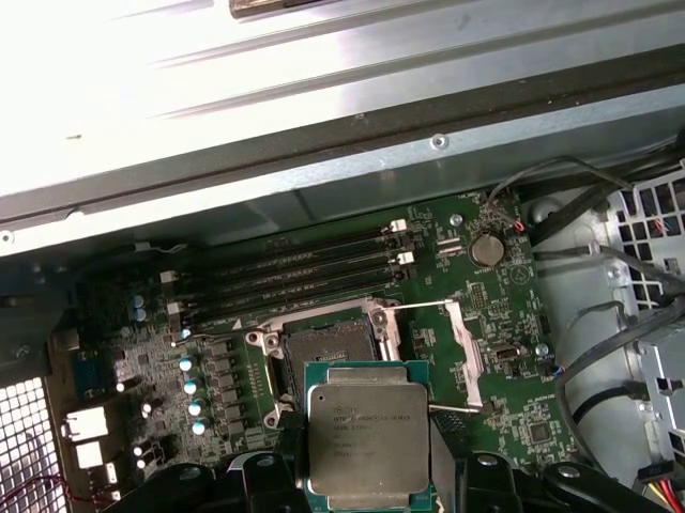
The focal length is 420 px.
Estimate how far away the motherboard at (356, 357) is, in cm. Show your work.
Actual size ≈ 28.0 cm
Endpoints: (127, 400), (548, 323)
Size in pixels = sqrt((548 - 127)^2 + (400 - 323)^2) = 428 px
Depth = focal length * actual size / size in pixels = 420 * 28.0 / 428 = 27.5 cm
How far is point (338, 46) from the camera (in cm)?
29.6
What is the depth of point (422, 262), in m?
0.277
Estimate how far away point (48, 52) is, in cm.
30.0
